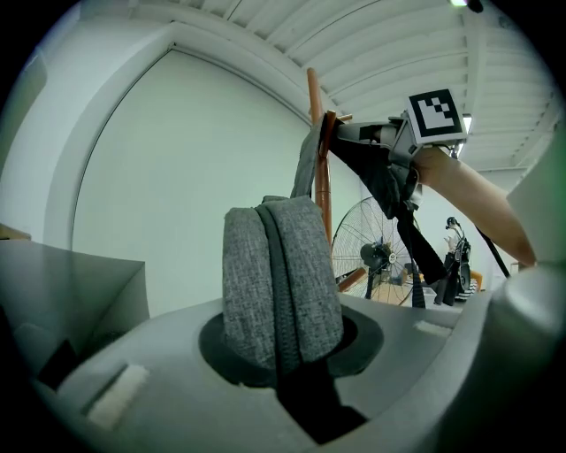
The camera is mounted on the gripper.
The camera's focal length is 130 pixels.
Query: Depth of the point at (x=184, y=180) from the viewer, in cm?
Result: 62.1 cm
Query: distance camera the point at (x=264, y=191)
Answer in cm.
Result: 98.8 cm
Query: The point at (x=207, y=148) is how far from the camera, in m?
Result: 0.698 m
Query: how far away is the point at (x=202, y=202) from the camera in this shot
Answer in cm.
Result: 69.5 cm
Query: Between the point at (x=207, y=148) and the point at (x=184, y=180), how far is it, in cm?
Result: 25.3 cm
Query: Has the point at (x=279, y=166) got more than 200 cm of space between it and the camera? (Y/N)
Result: N
